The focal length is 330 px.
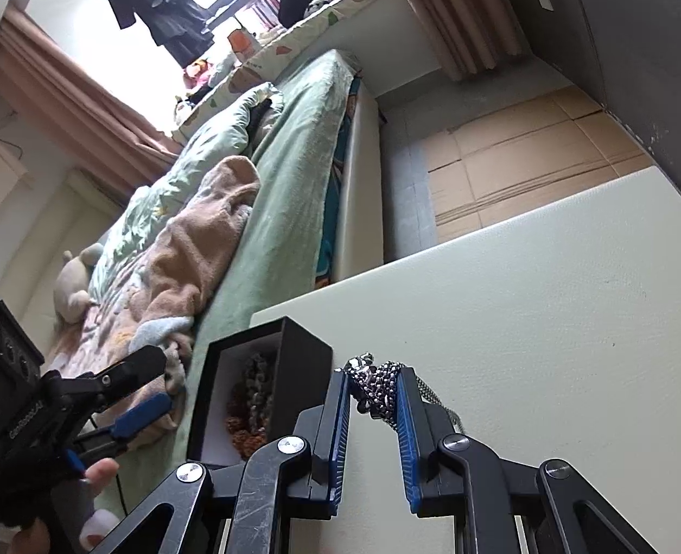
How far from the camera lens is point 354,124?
1.02m

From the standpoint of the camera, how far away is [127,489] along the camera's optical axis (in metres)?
0.37

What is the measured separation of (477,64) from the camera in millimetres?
1187

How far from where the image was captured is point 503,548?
0.04 m

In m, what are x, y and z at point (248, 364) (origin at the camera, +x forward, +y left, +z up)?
(0.282, 0.082, -0.076)

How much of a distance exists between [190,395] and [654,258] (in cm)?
48.5

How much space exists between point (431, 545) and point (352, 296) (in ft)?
0.70

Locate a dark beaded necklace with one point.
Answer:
[378,381]

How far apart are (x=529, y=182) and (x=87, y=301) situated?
1.70 m

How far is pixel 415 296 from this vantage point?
258mm

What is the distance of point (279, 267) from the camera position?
0.47 meters

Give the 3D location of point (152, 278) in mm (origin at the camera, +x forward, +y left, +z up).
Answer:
(498, 316, 2)

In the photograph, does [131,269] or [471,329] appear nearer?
[471,329]

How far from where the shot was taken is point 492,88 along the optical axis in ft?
3.79

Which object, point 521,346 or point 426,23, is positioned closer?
point 521,346

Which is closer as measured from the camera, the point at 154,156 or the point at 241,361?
the point at 241,361

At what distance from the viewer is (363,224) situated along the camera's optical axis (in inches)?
31.11

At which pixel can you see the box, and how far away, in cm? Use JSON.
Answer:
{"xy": [305, 357], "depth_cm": 24.6}

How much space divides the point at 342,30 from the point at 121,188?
5.695 ft
